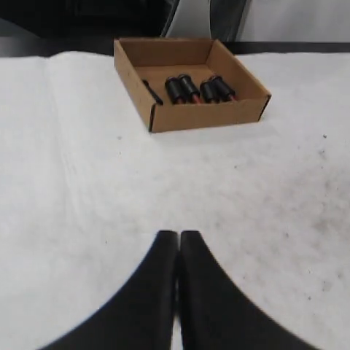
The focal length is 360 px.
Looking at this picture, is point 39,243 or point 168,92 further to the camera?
point 168,92

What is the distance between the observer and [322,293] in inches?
11.28

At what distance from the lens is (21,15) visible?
5.347 feet

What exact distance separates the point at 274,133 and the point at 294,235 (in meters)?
0.158

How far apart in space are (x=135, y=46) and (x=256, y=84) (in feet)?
0.562

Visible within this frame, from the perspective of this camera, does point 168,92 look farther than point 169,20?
No

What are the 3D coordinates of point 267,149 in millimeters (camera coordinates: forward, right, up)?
(416, 107, 30)

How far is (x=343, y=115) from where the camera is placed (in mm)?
505

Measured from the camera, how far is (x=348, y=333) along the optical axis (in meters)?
0.265

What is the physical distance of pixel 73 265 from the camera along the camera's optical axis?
265 mm

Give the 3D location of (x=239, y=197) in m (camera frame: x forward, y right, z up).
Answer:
(0.350, 0.063, -0.021)

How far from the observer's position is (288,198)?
36.1 centimetres

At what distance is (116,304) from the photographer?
0.075 m

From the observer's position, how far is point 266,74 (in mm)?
560

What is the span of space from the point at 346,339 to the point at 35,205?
0.256 metres

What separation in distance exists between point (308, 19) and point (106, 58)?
817 mm

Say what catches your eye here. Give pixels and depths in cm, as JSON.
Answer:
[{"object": "cardboard box", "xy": [204, 120], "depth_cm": 41.5}]

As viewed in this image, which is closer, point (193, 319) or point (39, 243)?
point (193, 319)
